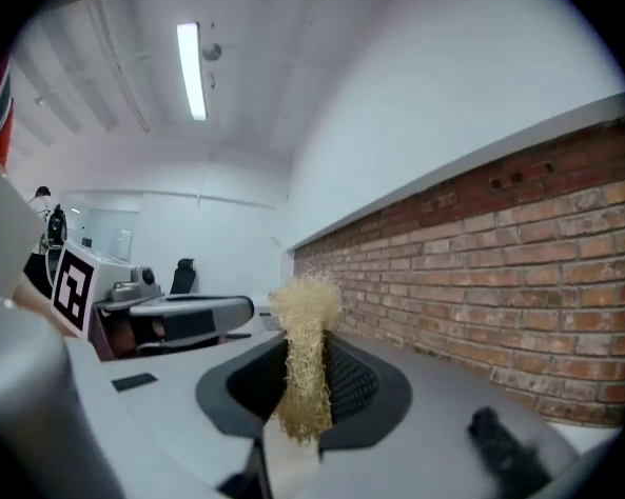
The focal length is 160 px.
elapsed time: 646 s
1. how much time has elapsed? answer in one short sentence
646 seconds have elapsed.
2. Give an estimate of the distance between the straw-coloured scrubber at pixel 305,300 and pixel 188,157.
That's roughly 333.7 centimeters.
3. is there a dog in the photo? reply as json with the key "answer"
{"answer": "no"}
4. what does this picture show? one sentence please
a wide-angle view of a white room with a brick wall on the right, with a dark gripper in front and a tangled, straw-coloured fibrous thing between its jaws.
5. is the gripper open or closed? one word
open
